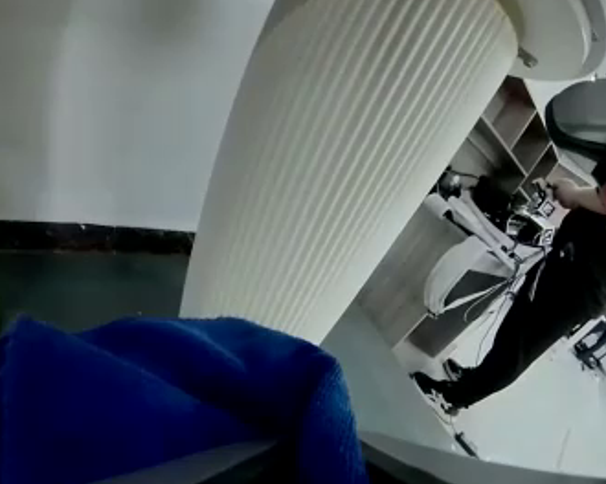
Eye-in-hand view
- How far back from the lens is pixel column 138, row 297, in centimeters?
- Around 62.3cm
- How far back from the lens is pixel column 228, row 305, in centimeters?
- Around 37.9cm
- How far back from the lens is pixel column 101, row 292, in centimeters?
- Around 58.7cm
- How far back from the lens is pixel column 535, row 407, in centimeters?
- Around 137.8cm
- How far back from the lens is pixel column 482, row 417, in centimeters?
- Around 114.6cm
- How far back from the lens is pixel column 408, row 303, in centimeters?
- Around 91.4cm
